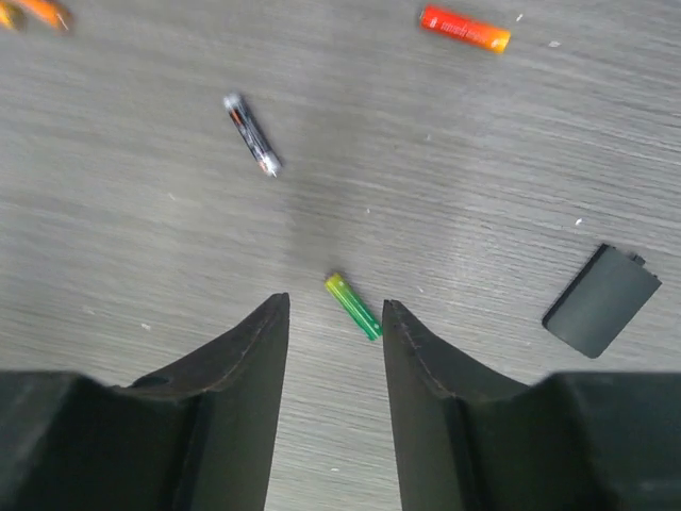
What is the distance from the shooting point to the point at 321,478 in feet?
0.855

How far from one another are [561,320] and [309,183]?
157 mm

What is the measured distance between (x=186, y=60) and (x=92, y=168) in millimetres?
78

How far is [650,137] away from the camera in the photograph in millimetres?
211

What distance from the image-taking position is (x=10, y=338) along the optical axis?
246 mm

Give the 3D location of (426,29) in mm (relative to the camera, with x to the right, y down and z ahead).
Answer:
(41, -111, 203)

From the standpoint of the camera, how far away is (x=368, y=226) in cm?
22.5

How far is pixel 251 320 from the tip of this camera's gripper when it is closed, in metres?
0.042

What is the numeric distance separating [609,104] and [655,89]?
0.076ft

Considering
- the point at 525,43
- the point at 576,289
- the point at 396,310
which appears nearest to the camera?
the point at 396,310

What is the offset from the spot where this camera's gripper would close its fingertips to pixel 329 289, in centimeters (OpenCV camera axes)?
(-0.4, 0.0, 7.8)

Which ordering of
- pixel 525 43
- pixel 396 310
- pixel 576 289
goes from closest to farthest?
pixel 396 310, pixel 525 43, pixel 576 289

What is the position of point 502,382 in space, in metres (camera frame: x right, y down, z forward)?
(0.029, 0.023, 0.074)

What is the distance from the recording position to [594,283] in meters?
0.224

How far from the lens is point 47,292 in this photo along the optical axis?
23.9cm

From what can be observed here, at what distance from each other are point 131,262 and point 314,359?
117 mm

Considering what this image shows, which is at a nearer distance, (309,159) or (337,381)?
(309,159)

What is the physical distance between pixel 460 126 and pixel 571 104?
0.186 ft

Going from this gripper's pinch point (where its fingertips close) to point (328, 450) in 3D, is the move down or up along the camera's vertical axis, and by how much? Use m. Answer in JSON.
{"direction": "down", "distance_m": 0.103}

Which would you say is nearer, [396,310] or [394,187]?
[396,310]

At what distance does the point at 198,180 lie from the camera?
22.2 centimetres

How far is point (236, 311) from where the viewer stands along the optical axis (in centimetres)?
23.8

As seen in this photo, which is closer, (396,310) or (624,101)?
(396,310)

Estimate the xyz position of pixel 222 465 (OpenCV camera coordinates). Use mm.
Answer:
(-19, 34, 67)

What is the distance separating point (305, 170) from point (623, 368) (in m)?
0.214

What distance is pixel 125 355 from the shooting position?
24.6 cm

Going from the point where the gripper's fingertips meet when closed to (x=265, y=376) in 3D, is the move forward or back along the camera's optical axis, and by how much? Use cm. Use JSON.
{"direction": "back", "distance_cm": 4.9}
